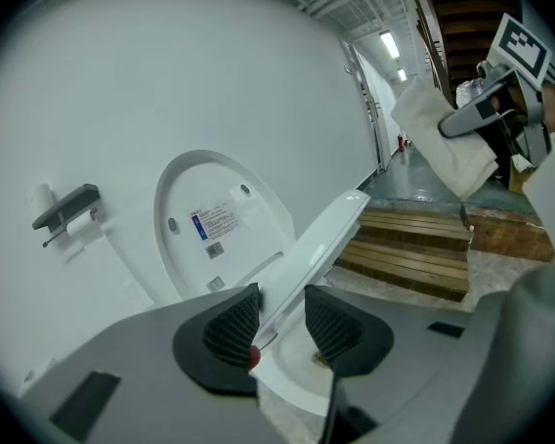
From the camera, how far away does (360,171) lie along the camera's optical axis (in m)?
1.438

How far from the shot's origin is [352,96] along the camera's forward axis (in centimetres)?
128.9

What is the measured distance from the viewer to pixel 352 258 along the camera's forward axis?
1.010m

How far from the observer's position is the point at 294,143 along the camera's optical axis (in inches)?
32.95

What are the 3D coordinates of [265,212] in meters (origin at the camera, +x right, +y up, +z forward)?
(-0.045, 0.034, 0.544)

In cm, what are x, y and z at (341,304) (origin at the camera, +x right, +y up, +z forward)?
(3.0, -4.0, 6.2)

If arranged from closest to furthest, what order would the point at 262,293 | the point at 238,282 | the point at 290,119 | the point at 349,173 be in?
the point at 262,293 → the point at 238,282 → the point at 290,119 → the point at 349,173

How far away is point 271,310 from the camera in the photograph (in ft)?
0.321

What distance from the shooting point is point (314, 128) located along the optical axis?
93.0cm

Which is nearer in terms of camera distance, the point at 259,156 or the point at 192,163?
the point at 192,163

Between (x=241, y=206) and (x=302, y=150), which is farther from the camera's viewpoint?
(x=302, y=150)

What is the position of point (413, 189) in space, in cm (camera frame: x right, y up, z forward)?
(137.1, 32.0, 114.2)

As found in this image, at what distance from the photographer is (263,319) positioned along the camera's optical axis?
9.8cm

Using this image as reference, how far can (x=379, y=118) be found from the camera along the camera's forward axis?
169.2 cm

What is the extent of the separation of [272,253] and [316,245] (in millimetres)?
464

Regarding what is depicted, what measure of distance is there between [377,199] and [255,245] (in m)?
1.332

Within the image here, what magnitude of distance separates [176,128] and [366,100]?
243.0 cm

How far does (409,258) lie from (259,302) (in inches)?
44.82

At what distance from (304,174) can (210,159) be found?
62.5 centimetres

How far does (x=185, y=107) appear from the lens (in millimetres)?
454

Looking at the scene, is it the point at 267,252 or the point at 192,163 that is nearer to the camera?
the point at 192,163

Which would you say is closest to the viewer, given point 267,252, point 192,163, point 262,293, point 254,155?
point 262,293

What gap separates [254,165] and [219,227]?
390 mm
